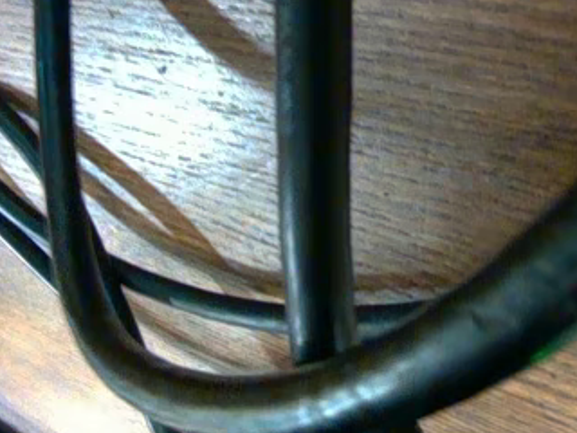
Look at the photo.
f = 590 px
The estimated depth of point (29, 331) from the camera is twenty-one centimetres.
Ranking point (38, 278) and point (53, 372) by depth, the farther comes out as point (53, 372).
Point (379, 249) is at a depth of ten centimetres.
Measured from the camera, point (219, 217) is twelve centimetres away.
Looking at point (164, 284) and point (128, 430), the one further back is point (128, 430).
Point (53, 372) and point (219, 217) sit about thirteen centimetres from each other.
